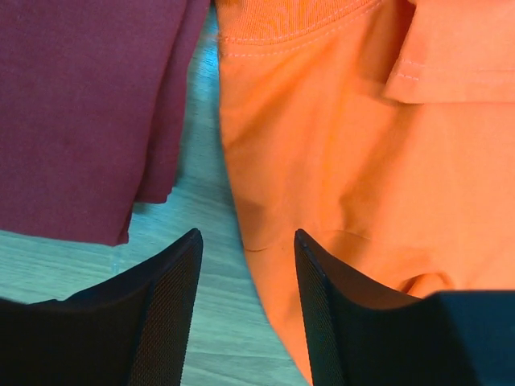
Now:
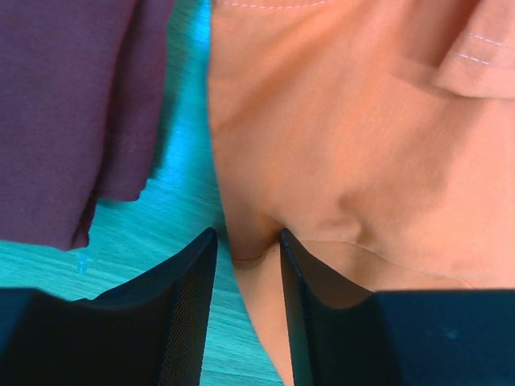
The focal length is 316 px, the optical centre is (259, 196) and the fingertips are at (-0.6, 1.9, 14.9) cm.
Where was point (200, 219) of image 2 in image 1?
[214, 217]
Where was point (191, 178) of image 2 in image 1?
[205, 184]
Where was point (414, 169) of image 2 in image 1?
[380, 162]
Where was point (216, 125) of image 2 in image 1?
[227, 143]
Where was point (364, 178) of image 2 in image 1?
[345, 173]
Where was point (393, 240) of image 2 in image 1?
[370, 220]
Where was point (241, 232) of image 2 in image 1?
[251, 227]
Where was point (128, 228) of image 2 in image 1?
[154, 230]
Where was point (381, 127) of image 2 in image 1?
[353, 133]
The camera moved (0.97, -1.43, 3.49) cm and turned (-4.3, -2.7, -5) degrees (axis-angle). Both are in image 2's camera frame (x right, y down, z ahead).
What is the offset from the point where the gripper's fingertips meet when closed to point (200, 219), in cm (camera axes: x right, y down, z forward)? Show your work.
Match in image 1: (214, 217)
Lens distortion: small
With the camera's turn undone = (214, 217) rotated by (4.3, 2.7, 5) degrees = (229, 190)
Shift in x = 229 - 200 = 29 px
Pixels from centre = 229 - 259 = -30 px
Depth = (focal length * move right - pixels from centre * move ahead) / shift = (316 * 0.97 - (-30) * 3.49) / 29 = (306.52 - (-104.7)) / 29 = 411.22 / 29 = 14.2 cm
Right of the camera = (x - centre x) * depth / focal length = (200 - 259) * 14.2 / 316 = -2.7 cm
Down from the camera = (y - centre y) * depth / focal length = (219 - 196) * 14.2 / 316 = 1.0 cm
Offset = (right, down, depth) - fingertips = (-2.7, 1.0, 14.2) - (-0.6, 1.9, 14.9) = (-2.1, -0.9, -0.7) cm
Between the fingers? maybe
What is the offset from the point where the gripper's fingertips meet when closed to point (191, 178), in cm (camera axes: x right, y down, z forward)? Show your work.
Match in image 1: (205, 184)
Lens distortion: small
With the camera's turn undone = (205, 184) rotated by (4.3, 2.7, 5) degrees = (222, 156)
Shift in x = 222 - 191 = 31 px
Pixels from centre = 222 - 259 = -37 px
Depth = (focal length * move right - pixels from centre * move ahead) / shift = (316 * 0.97 - (-37) * 3.49) / 31 = (306.52 - (-129.13)) / 31 = 435.65 / 31 = 14.1 cm
Right of the camera = (x - centre x) * depth / focal length = (191 - 259) * 14.1 / 316 = -3.0 cm
Down from the camera = (y - centre y) * depth / focal length = (178 - 196) * 14.1 / 316 = -0.8 cm
Offset = (right, down, depth) - fingertips = (-3.0, -0.8, 14.1) - (-0.6, 1.9, 14.9) = (-2.4, -2.7, -0.8) cm
Between the fingers? no
